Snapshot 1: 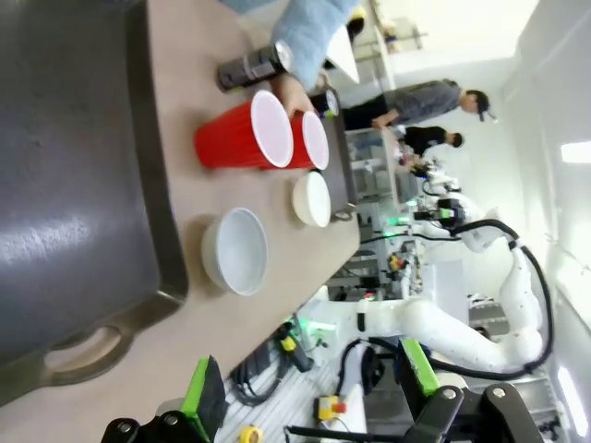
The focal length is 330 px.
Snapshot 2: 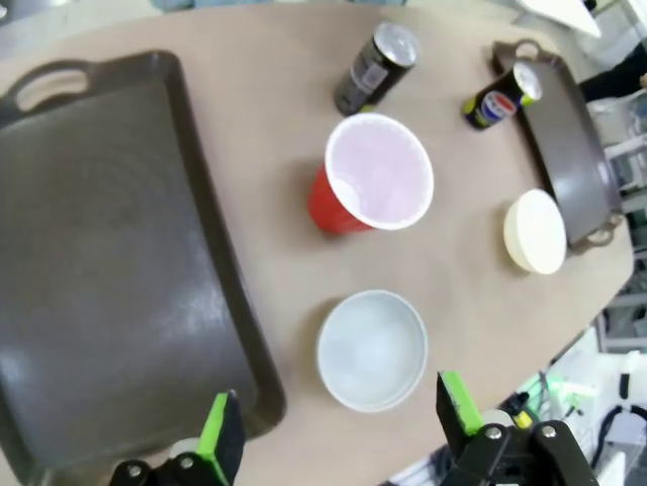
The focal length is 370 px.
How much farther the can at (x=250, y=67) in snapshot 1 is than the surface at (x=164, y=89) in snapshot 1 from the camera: 2.4 inches.
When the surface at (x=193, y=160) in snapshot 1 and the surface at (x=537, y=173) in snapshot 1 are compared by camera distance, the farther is the surface at (x=537, y=173) in snapshot 1.
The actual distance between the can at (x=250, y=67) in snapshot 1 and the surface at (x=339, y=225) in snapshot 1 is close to 25.1 inches.
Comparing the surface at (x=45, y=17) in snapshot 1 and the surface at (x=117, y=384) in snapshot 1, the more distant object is the surface at (x=117, y=384) in snapshot 1.
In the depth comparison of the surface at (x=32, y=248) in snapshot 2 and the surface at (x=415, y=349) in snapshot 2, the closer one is the surface at (x=32, y=248) in snapshot 2.
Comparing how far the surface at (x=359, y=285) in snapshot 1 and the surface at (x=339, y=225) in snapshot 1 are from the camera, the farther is the surface at (x=359, y=285) in snapshot 1.
